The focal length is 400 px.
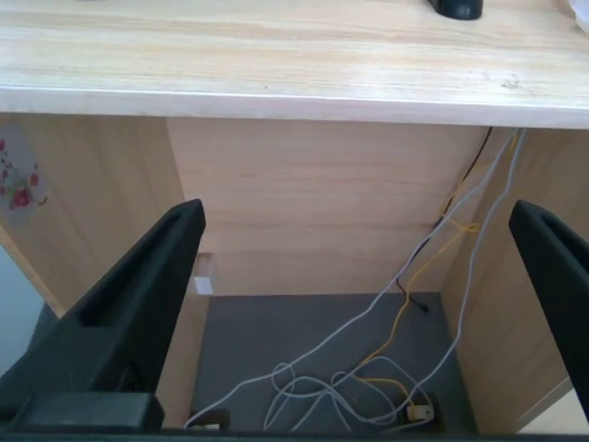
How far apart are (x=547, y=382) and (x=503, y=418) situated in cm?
20.4

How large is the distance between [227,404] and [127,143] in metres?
0.712

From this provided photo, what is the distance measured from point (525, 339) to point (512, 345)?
52 mm

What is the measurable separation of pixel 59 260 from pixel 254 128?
1.415ft

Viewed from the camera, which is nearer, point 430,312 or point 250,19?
point 250,19

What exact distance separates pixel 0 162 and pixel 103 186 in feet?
0.419

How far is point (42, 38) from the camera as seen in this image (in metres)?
0.359

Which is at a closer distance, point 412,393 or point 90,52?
point 90,52

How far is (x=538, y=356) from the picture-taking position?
74.6 centimetres

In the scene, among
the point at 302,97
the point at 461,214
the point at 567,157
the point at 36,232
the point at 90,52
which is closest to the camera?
the point at 302,97

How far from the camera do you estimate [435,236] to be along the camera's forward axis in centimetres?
104.3

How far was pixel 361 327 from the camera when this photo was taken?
3.767 feet

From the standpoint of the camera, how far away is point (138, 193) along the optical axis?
67.6 cm

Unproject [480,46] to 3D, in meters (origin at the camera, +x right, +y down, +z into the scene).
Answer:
(0.170, -0.160, 0.359)

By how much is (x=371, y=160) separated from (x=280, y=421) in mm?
678

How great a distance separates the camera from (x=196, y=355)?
1.087 metres

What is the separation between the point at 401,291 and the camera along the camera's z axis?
3.990 ft

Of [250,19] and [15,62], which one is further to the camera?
[250,19]

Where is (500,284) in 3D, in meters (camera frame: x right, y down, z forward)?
(0.467, 0.146, 0.879)

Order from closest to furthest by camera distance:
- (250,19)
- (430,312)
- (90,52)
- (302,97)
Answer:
(302,97) → (90,52) → (250,19) → (430,312)

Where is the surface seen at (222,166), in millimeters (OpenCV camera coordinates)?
(-154, -114, 881)

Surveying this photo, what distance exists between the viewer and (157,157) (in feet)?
2.512

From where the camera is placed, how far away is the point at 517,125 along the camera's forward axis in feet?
1.008
